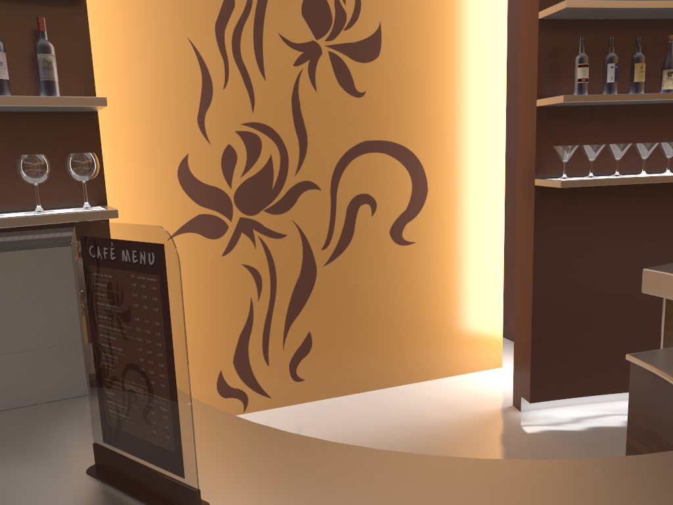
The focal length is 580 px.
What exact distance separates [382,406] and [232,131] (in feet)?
6.30

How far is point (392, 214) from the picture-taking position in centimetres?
378

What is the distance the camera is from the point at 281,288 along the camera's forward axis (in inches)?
142

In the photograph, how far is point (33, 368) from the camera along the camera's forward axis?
3.99 ft

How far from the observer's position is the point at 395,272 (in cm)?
385

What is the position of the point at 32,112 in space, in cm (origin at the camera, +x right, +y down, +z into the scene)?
(-119, -55, 229)

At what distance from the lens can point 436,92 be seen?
3749mm

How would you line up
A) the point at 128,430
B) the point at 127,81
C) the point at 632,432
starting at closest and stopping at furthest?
the point at 128,430, the point at 632,432, the point at 127,81

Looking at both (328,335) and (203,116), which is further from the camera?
(328,335)

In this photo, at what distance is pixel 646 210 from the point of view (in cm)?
334

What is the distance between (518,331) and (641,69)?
5.16ft

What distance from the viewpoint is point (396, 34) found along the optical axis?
3600 millimetres

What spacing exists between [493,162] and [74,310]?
326 cm

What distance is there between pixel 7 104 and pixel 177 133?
4.17 ft

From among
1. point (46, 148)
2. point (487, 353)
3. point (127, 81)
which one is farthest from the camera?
point (487, 353)

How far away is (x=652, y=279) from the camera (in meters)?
2.28

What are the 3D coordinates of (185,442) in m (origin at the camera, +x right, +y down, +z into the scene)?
(-0.21, 0.27, 0.82)

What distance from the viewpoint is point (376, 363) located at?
390 centimetres

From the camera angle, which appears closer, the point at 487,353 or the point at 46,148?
the point at 46,148

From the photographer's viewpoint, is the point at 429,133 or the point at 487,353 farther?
the point at 487,353

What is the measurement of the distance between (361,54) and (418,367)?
2.09 m

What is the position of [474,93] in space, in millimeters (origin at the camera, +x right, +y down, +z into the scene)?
(912, -1051, 3842)

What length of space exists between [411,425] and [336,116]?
1899mm
